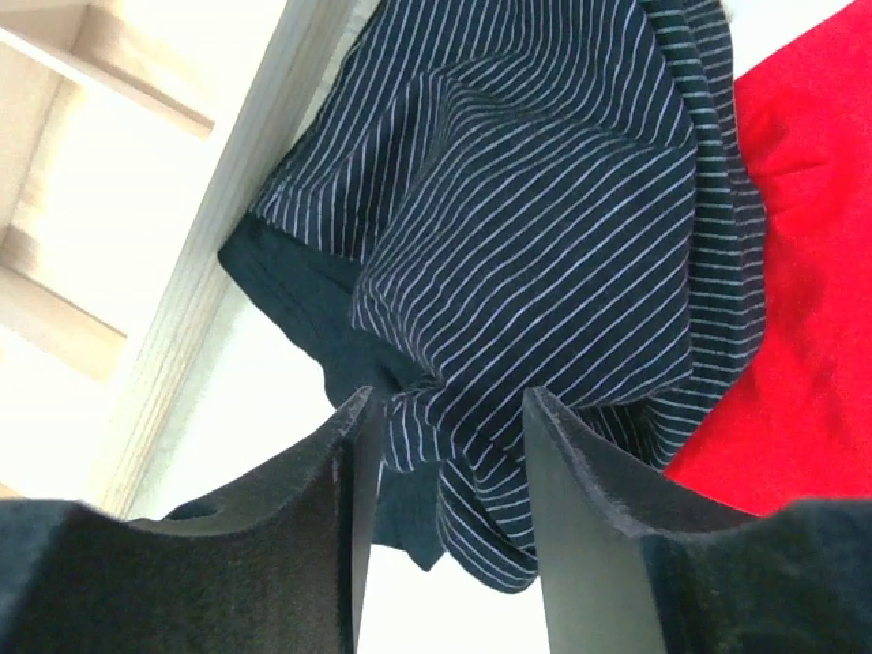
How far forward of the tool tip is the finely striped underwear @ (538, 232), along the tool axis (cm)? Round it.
Approx. 6 centimetres
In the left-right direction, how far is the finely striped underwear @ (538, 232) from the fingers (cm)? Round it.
Right 3 centimetres
